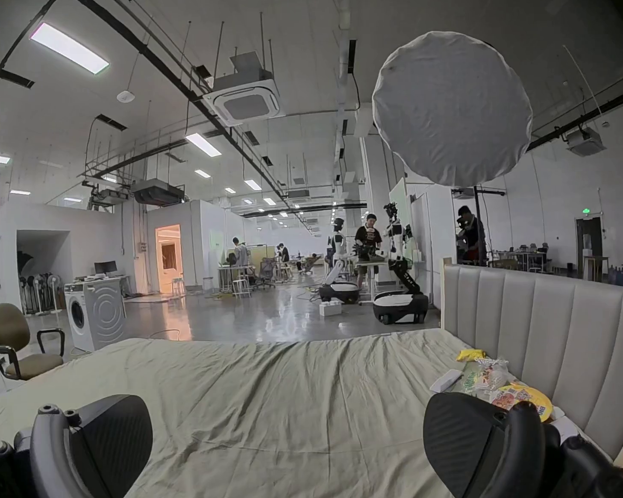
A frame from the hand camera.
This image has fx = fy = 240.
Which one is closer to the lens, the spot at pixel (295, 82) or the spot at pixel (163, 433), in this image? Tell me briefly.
The spot at pixel (163, 433) sits closer.
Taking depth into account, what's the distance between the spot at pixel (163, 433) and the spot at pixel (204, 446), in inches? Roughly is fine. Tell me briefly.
roughly 5 in
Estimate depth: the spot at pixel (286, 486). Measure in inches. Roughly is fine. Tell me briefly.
Approximately 12 in.
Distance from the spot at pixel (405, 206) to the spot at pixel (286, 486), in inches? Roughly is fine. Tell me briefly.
About 166 in apart.
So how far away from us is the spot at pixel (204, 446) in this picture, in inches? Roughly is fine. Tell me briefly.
16 in or so.
